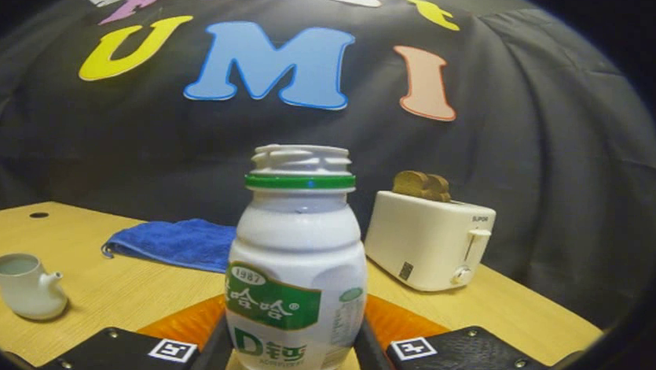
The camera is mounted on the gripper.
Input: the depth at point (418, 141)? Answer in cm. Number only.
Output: 54.0
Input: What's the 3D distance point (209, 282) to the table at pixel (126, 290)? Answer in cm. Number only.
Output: 11.2
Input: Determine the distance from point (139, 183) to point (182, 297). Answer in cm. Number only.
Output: 36.4
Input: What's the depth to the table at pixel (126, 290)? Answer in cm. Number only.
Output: 16.7
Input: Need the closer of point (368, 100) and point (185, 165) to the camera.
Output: point (185, 165)
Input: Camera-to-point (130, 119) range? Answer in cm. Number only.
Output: 37.6
